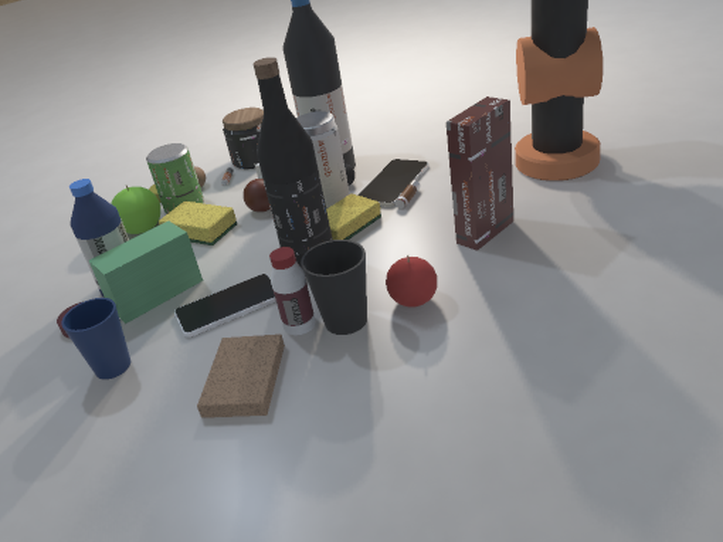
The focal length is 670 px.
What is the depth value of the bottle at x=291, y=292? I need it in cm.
81.5 cm

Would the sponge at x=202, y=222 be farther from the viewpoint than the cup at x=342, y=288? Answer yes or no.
yes

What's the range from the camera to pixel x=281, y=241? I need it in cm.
93.9 cm

